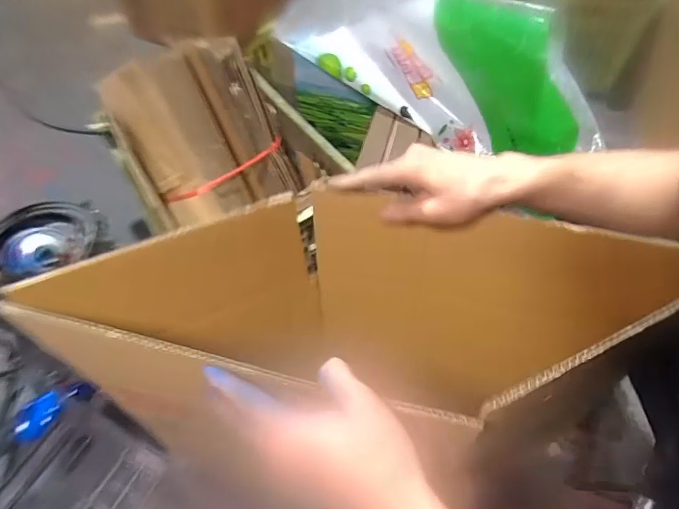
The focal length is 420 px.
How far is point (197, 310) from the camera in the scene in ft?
1.644

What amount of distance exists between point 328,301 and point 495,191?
255mm

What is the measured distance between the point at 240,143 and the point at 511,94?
1.679 feet

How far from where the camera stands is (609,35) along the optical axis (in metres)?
0.984

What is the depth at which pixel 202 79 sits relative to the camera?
77.6 centimetres

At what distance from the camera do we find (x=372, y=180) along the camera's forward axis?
0.399 meters

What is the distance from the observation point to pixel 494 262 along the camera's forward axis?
47.2 centimetres

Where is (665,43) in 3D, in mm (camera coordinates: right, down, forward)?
(823, -531, 1012)

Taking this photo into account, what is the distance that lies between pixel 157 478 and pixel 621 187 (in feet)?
2.423

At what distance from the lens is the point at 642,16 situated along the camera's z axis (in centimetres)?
96.0

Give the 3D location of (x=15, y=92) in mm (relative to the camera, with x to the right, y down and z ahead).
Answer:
(-1021, -514, 1369)

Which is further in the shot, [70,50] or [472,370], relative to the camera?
[70,50]

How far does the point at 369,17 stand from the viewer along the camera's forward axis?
687 millimetres

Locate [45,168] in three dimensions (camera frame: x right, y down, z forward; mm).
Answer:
(-864, -256, 1280)

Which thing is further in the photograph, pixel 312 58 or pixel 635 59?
pixel 635 59

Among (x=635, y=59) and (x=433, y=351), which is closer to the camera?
(x=433, y=351)

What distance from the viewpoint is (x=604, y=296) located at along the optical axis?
1.494 feet

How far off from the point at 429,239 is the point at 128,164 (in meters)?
0.589

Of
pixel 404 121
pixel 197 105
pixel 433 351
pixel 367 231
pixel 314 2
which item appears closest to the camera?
pixel 367 231

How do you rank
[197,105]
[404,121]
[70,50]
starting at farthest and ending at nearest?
1. [70,50]
2. [197,105]
3. [404,121]

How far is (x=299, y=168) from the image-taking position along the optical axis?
0.935 metres

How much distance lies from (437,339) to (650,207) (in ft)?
0.879

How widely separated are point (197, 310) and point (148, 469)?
34.1 centimetres
